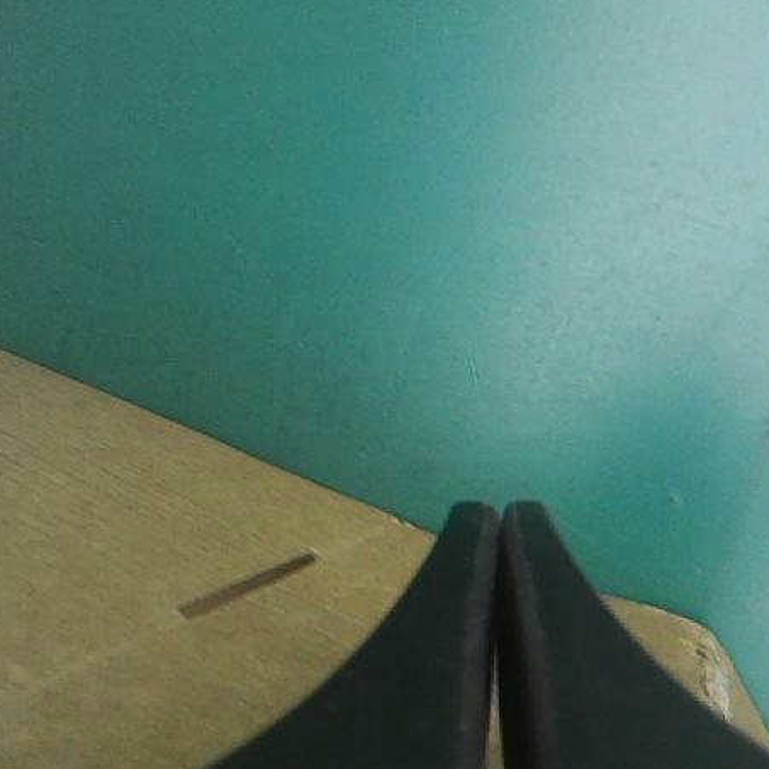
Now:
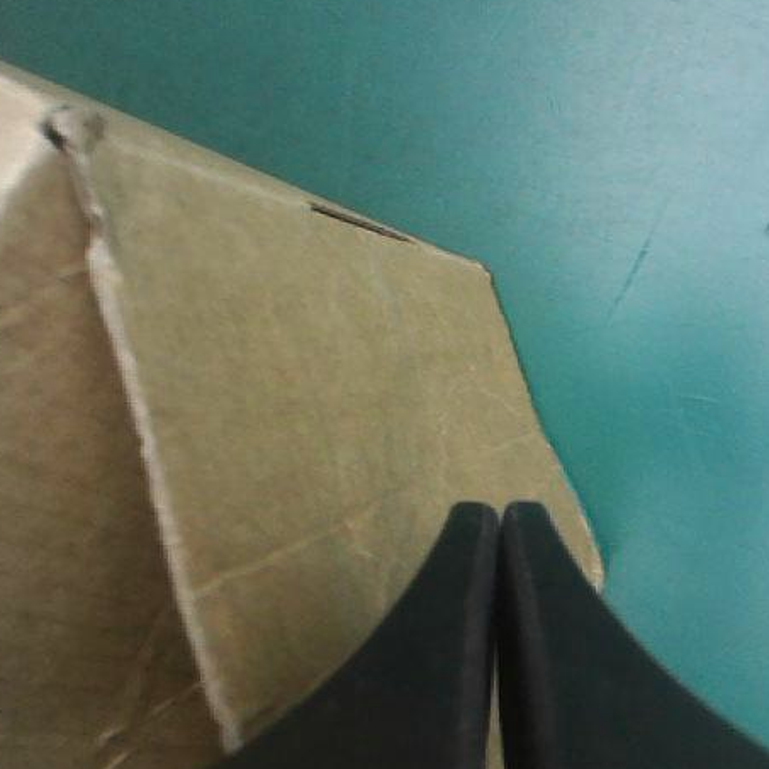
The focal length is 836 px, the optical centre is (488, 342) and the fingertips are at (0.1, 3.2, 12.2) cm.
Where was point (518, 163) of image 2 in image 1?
[438, 423]
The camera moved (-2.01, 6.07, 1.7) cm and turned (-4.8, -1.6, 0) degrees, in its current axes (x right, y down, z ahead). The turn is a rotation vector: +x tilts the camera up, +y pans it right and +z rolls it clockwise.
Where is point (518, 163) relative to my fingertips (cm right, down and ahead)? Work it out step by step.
Match in image 1: (438, 423)
Lens distortion: small
Corrected for the turn = (438, 423) rotated by (4.8, 1.6, 0) degrees = (462, 353)
Shift in y = 353 − 163 = 190 px
Pixels from centre = 353 − 342 = 11 px
Depth = (focal length × move down − pixels from centre × move ahead) / shift = (836 × 6.07 − 11 × 1.7) / 190 = (5074.52 − 18.7) / 190 = 5055.82 / 190 = 26.6 cm
Right of the camera = (x − centre x) × depth / focal length = (518 − 488) × 26.6 / 836 = 1.0 cm
Down from the camera = (y − centre y) × depth / focal length = (163 − 342) × 26.6 / 836 = -5.7 cm
Offset = (right, down, depth) − fingertips = (1.0, -5.7, 26.6) − (0.1, 3.2, 12.2) = (0.9, -8.9, 14.4) cm
Is that point where the fingertips would close? no
